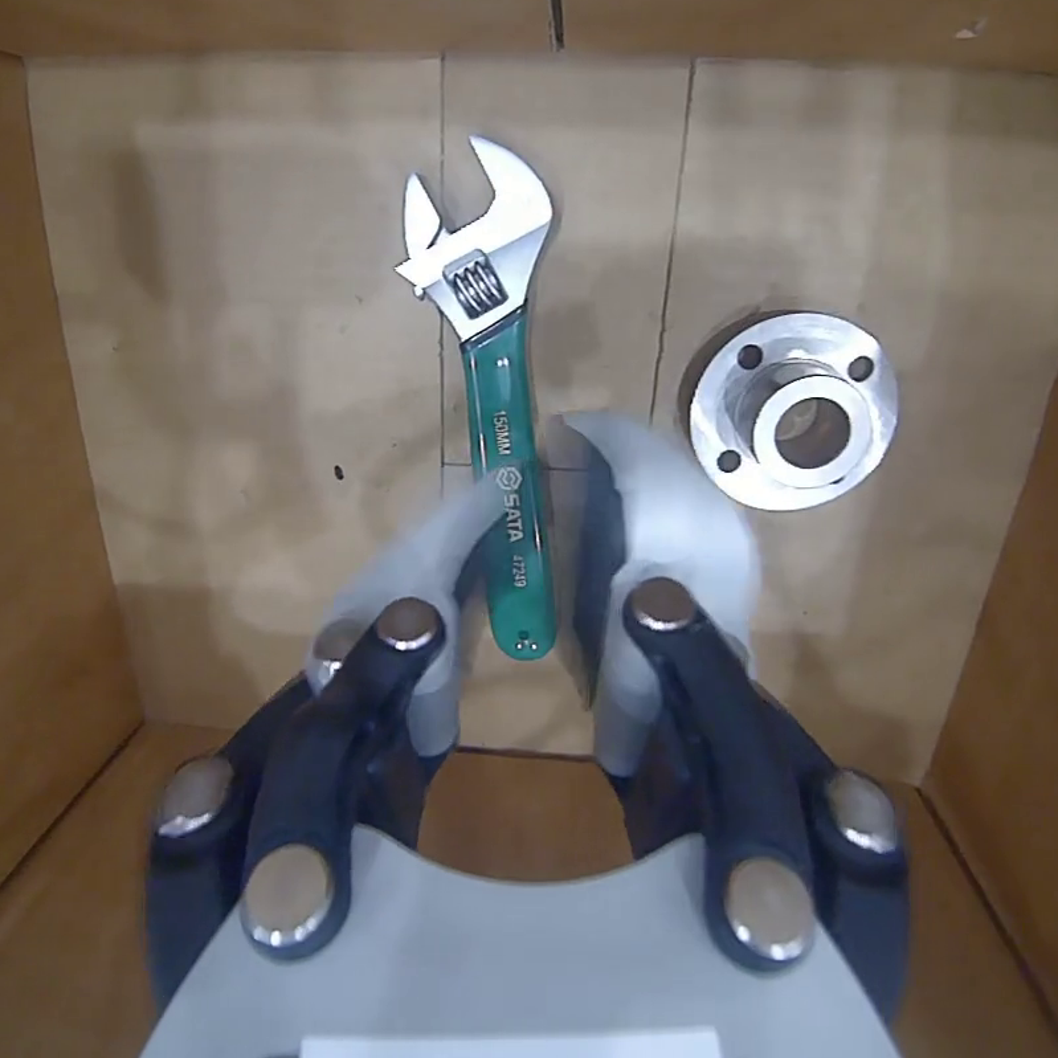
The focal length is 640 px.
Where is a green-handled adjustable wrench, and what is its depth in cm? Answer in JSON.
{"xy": [476, 272], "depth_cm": 17.1}
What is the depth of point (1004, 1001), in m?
0.156
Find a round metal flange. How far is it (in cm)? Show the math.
Position in the image: (793, 408)
Edge pixels: (690, 411), (897, 411)
Apparent size = 897 - 690 = 207 px
True size ≈ 5.9 cm
Distance = focal length · true size / apparent size = 640 · 5.9 / 207 = 18.2 cm
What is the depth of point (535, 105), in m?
0.166
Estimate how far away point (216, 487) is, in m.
0.202
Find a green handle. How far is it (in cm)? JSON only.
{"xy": [498, 388], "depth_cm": 17.9}
